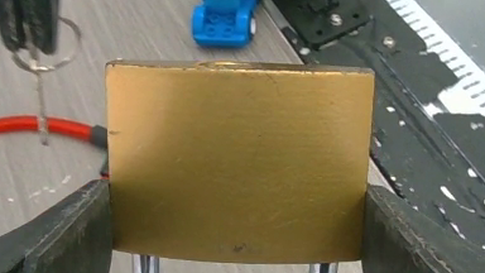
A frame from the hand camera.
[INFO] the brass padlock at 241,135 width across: 64 millimeters
